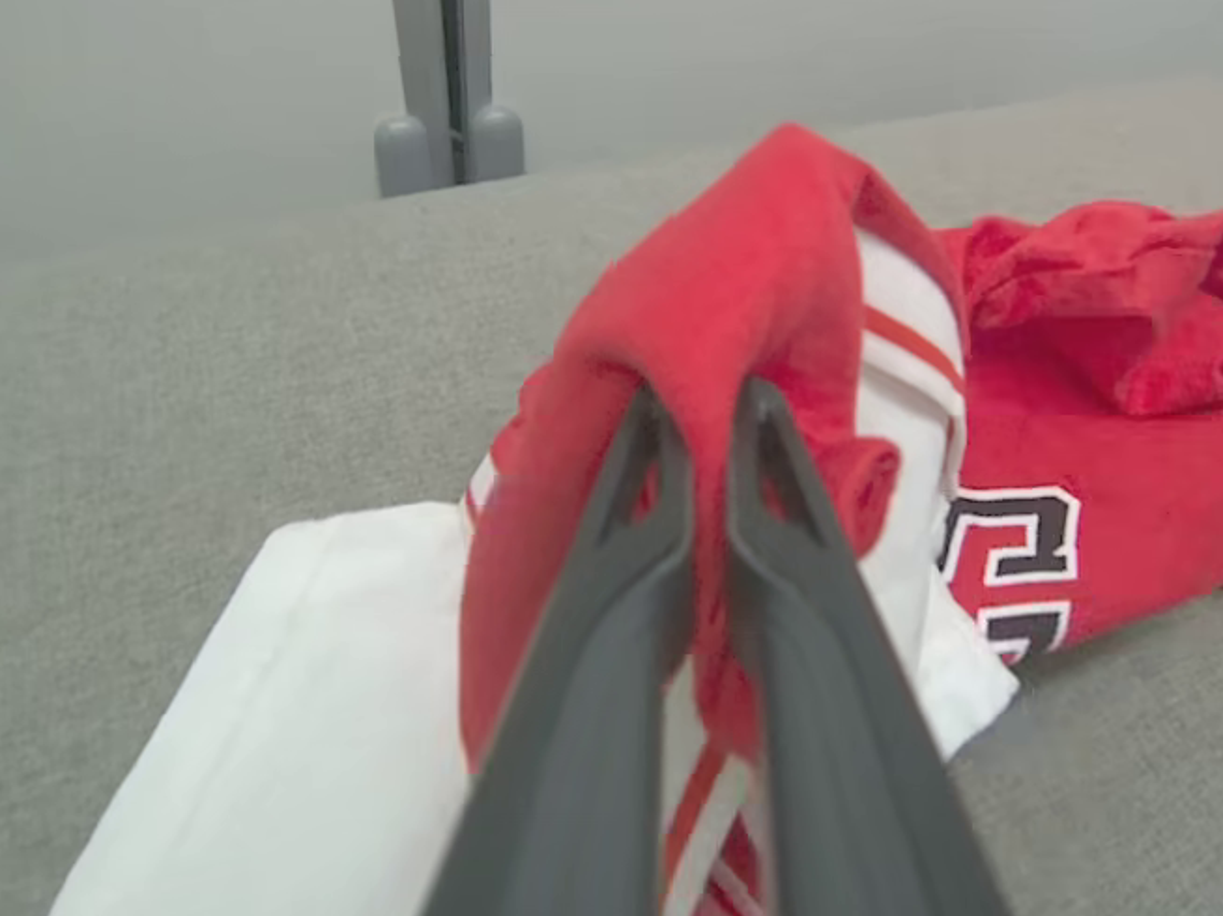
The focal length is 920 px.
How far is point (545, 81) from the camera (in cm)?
68.4
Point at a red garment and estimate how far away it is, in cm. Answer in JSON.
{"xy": [1160, 354], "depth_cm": 22.2}
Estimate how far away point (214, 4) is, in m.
0.56
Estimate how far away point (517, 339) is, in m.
0.32
